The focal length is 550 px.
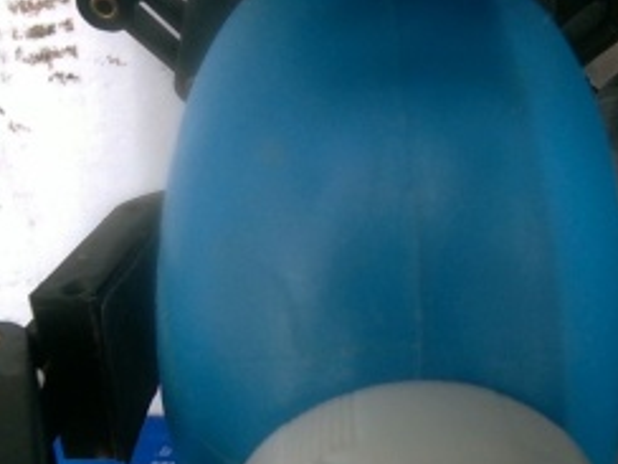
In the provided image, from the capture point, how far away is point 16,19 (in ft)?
0.808

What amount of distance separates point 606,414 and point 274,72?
59 mm

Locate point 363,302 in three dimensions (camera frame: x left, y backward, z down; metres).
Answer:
(-0.006, -0.063, 0.008)

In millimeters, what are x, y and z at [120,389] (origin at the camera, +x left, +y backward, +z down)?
(27, -80, 23)

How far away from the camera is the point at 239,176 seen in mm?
67

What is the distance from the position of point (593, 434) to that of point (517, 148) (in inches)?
1.41

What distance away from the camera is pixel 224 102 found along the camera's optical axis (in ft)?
0.232

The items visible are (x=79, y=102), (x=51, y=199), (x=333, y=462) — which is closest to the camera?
(x=333, y=462)

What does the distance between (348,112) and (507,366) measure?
3.5cm

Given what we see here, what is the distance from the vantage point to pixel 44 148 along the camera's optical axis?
269mm

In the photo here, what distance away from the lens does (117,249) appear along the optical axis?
0.086m

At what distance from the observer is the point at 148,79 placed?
25.3 centimetres

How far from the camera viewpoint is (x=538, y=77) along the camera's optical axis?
0.068 m

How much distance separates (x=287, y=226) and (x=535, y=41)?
0.040 meters

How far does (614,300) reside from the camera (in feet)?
0.219

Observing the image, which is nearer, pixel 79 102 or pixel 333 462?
pixel 333 462

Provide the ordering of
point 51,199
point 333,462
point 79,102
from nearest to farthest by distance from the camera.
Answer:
point 333,462 < point 79,102 < point 51,199

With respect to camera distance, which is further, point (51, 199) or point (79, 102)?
point (51, 199)

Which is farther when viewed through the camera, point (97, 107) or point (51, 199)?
point (51, 199)

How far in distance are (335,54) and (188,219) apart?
0.091 ft

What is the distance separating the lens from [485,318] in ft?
0.209

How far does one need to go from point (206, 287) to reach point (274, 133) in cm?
2.0

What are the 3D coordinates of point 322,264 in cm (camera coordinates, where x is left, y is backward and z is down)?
(-0.2, -6.3, 0.4)
